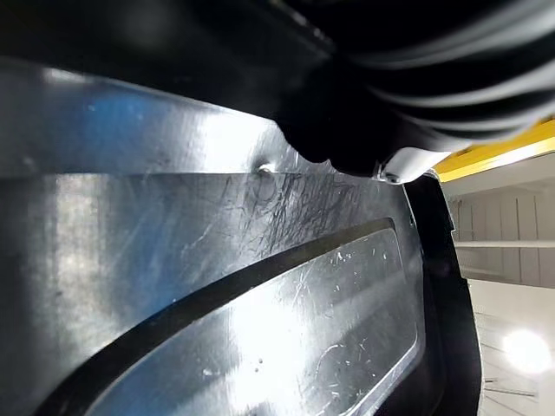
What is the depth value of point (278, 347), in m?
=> Approximately 0.128 m
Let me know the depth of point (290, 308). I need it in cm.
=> Approximately 13.6 cm
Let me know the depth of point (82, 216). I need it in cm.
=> Approximately 7.7 cm
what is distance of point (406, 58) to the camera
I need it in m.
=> Approximately 0.061 m
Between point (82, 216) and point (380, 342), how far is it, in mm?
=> Approximately 219 mm
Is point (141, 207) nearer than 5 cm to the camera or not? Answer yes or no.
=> No
